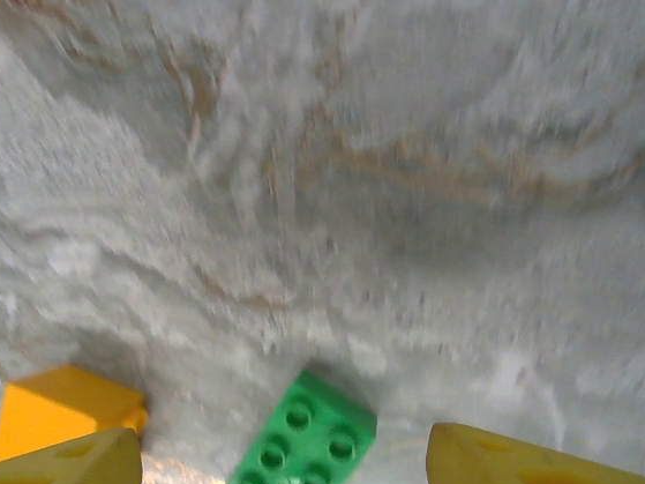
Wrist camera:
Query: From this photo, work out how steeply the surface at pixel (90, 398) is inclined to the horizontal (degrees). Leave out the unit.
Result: 90
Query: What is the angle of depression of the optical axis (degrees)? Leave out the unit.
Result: 82
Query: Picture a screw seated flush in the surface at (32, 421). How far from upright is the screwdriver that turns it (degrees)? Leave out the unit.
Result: 1
